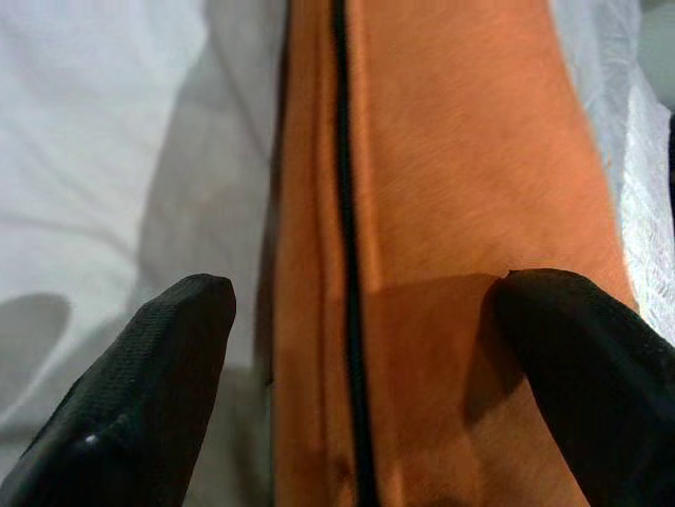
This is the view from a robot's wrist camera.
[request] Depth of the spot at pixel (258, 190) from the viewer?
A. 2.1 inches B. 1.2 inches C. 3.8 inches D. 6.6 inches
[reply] D
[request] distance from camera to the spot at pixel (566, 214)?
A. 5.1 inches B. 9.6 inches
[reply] A
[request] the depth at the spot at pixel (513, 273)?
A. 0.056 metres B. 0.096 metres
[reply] B
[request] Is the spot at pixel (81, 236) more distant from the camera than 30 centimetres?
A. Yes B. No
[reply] B
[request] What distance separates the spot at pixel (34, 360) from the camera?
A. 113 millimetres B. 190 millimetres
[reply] A
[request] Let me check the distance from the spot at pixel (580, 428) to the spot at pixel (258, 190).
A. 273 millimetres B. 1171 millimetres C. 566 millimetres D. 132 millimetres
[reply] D
